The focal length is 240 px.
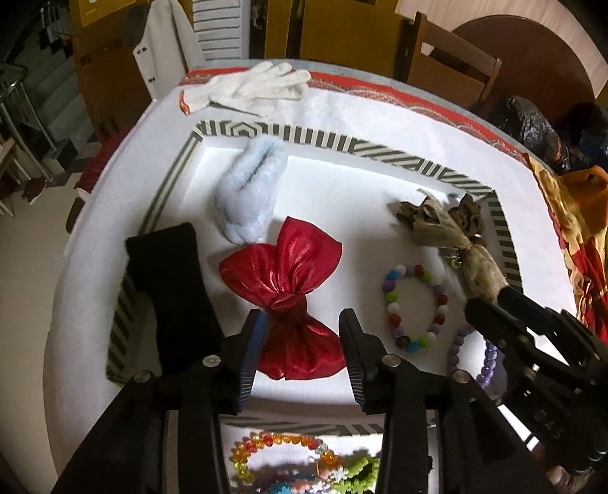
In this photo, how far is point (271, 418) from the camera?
120 mm

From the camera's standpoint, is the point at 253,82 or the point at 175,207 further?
the point at 253,82

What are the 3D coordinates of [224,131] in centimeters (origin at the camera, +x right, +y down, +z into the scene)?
(-7.5, -11.0, 20.0)

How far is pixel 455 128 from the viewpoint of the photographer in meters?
0.323

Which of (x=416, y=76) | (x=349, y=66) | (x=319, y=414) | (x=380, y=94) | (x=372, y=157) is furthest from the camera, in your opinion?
(x=349, y=66)

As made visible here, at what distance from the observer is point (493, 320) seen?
99mm

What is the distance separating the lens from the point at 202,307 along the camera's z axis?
0.134 m

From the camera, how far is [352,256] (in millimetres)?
187

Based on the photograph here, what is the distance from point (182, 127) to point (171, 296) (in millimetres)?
218

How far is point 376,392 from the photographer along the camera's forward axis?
67 millimetres

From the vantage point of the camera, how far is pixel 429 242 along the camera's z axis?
0.189 meters

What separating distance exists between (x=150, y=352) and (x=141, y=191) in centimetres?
15.1

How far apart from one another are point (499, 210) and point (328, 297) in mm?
217

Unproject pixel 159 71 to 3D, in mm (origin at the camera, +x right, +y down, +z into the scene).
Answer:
(-456, -561, 501)

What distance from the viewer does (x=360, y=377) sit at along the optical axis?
0.074 m

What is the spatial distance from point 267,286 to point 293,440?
10.8cm

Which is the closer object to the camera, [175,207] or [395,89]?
[175,207]

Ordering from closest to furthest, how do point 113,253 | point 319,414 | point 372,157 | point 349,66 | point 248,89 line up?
point 319,414 → point 113,253 → point 372,157 → point 248,89 → point 349,66

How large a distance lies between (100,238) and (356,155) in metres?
0.257

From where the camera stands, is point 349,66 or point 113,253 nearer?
point 113,253

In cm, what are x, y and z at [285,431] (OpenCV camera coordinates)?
(-1.0, 9.8, 9.9)

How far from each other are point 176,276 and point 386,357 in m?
0.119

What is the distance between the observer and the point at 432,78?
0.574 meters
